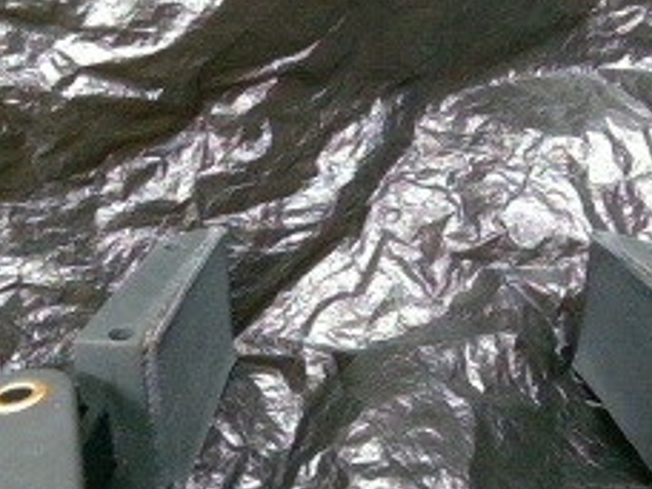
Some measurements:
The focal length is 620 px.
the surface at x=564, y=396 depth value	12.1cm
the surface at x=44, y=255 z-depth	15.0cm
viewer distance to the surface at x=456, y=401	13.4cm
the surface at x=510, y=438 → the surface at x=456, y=401 length	1.4cm
the surface at x=224, y=261 depth from viewpoint	10.6cm
distance camera to the surface at x=639, y=461	10.5cm
